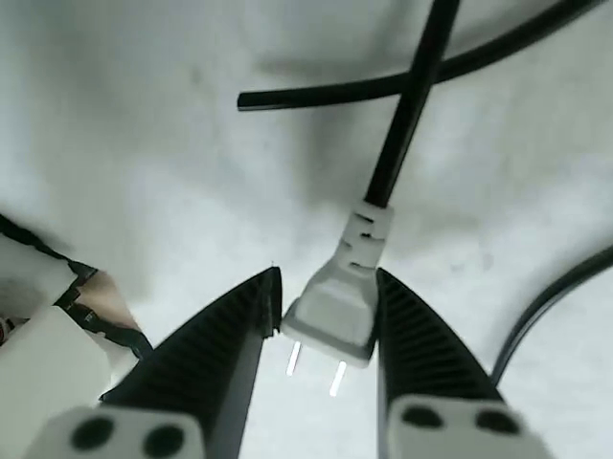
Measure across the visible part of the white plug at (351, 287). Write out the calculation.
Real size ≈ 4.0 cm
Opposite edges: (321, 350), (390, 208)
Size in pixels = √((390 - 321)² + (350 - 208)²) = 158 px
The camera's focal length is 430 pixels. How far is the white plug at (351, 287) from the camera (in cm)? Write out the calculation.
Depth = focal length · real size / size in pixels = 430 · 4.0 / 158 = 10.9 cm
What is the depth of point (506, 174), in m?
0.11
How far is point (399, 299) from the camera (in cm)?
11.2
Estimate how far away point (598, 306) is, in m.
0.12
